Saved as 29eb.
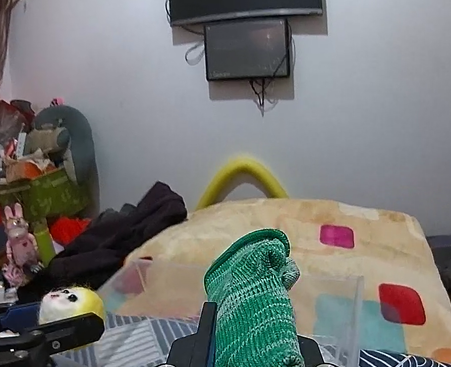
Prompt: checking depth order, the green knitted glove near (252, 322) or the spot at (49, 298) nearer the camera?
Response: the green knitted glove near (252, 322)

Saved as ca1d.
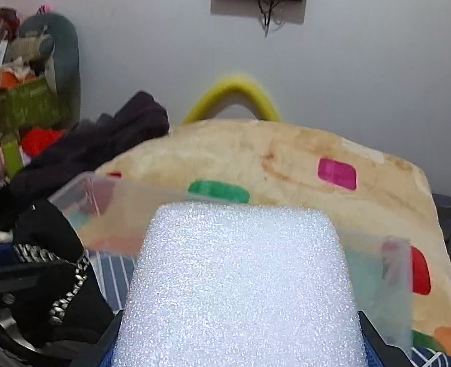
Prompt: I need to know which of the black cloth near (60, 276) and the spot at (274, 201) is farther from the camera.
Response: the spot at (274, 201)

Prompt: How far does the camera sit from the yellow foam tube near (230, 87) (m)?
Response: approx. 1.43 m

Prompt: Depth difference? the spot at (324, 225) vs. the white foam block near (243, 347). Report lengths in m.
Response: approx. 0.04 m

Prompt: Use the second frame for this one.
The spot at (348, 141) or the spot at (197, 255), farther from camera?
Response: the spot at (348, 141)

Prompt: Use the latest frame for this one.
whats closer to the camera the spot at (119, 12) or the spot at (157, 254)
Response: the spot at (157, 254)

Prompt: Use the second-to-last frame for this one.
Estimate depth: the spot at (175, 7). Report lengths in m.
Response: approx. 1.39 m

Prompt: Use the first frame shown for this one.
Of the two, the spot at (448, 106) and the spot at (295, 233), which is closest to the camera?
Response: the spot at (295, 233)

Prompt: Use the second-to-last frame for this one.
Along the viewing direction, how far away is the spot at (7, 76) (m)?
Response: approx. 1.79 m

